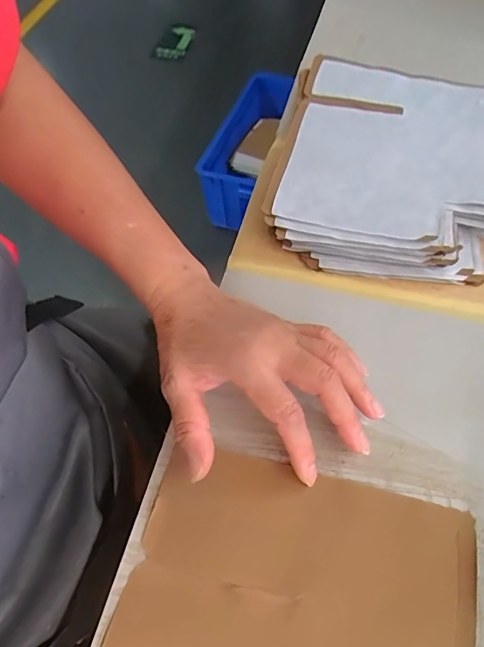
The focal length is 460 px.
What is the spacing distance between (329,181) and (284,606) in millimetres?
318

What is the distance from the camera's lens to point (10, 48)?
0.953 feet

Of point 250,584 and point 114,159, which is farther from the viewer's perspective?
point 114,159

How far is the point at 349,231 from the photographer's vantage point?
14.52 inches

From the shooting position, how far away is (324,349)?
0.966 feet

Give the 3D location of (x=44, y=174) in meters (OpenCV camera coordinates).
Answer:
(-0.132, -0.098, 0.330)

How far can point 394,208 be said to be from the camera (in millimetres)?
379

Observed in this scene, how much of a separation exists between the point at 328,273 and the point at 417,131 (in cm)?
17.3

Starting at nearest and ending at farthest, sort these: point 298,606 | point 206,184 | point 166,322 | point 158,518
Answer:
point 298,606 < point 158,518 < point 166,322 < point 206,184

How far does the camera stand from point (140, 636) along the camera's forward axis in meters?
0.236

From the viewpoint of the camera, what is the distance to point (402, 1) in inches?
28.76

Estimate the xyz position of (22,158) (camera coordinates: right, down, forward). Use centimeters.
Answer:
(-14.7, -10.9, 33.3)

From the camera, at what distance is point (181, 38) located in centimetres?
188.3

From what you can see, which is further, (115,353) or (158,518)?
(115,353)

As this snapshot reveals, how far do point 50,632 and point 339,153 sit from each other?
1.387ft

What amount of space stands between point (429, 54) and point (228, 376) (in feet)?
2.310

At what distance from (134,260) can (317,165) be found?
18.4 centimetres

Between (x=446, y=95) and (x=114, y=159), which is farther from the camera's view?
(x=446, y=95)

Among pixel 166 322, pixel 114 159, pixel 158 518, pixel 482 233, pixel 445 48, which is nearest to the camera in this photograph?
pixel 158 518

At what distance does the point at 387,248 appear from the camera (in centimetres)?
36.3

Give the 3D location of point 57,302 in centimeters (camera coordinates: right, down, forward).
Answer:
(-16.6, -1.7, 43.0)

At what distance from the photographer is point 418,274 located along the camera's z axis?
0.366 m

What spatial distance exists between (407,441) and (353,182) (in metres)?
0.221
